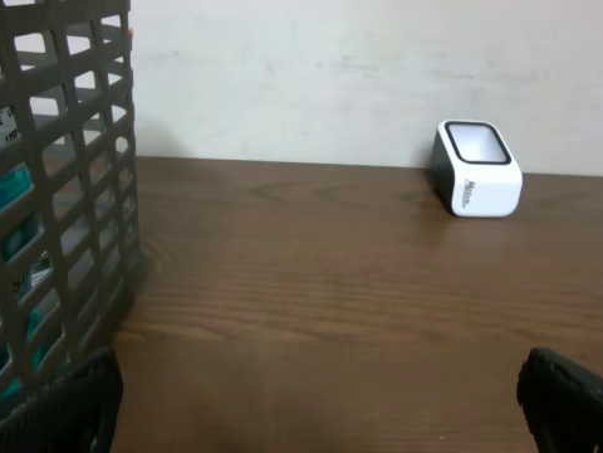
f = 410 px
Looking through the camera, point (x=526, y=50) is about 20.7 inches away.
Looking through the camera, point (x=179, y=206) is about 18.5 inches away.
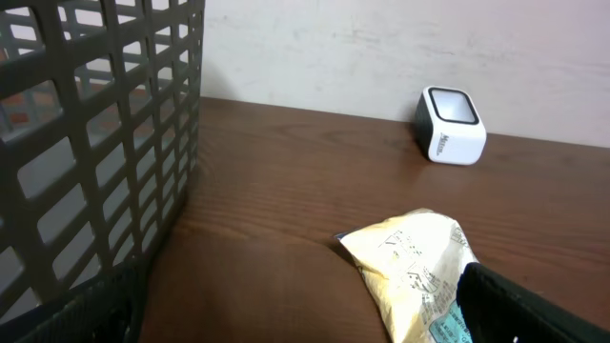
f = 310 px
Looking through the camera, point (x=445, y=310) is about 9.5 inches away.
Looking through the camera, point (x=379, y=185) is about 16.3 inches away.
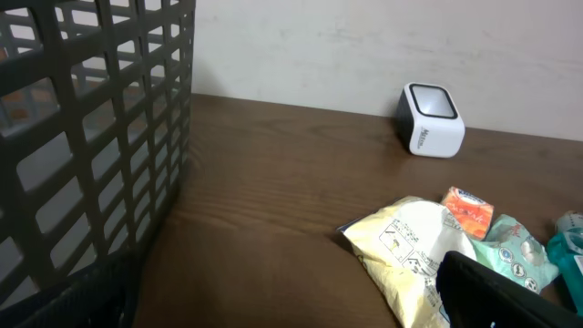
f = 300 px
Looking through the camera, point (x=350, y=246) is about 12.2 inches away.
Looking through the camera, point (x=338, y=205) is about 14.2 inches away.
